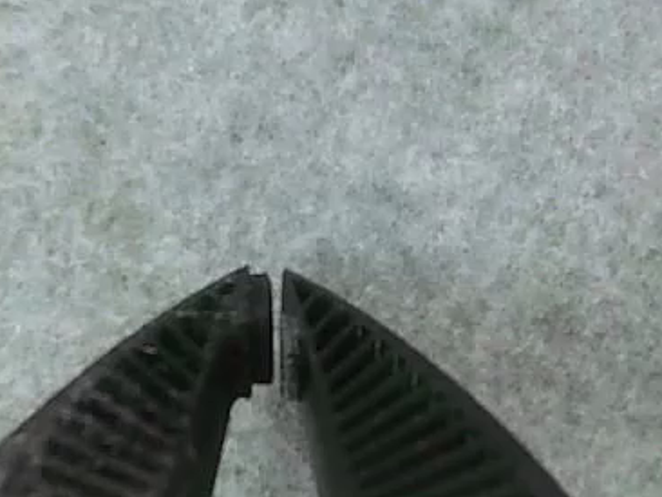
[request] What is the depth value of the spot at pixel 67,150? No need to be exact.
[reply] about 0.13 metres
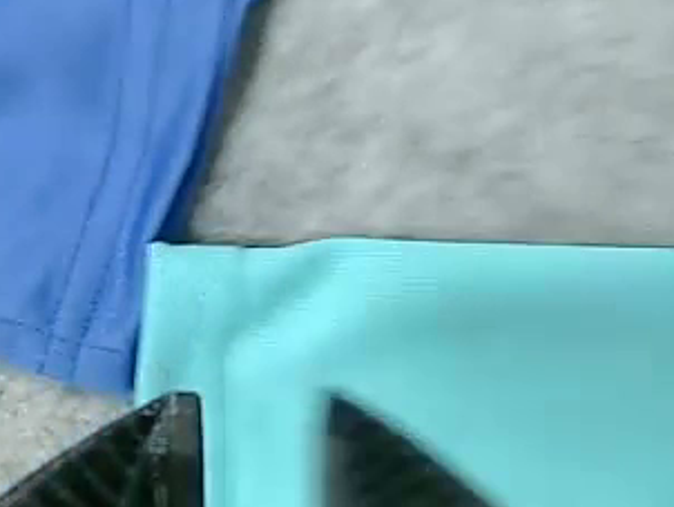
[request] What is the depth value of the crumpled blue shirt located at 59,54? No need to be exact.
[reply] about 0.20 metres
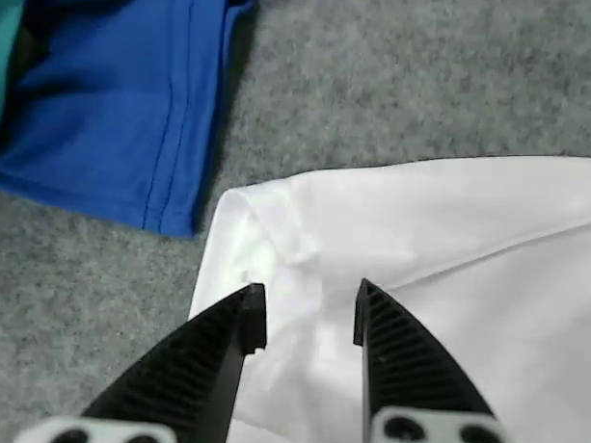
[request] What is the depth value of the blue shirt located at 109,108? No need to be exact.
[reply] about 0.16 metres
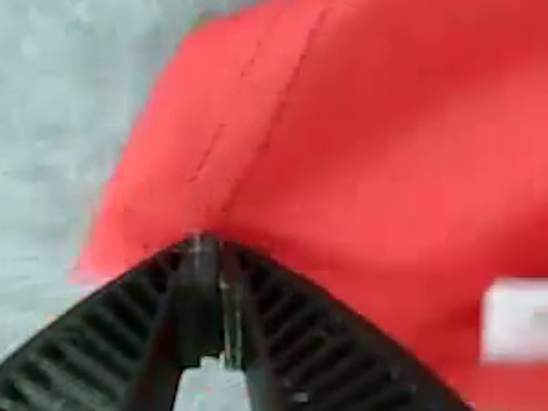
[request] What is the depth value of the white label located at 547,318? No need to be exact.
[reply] about 0.14 metres
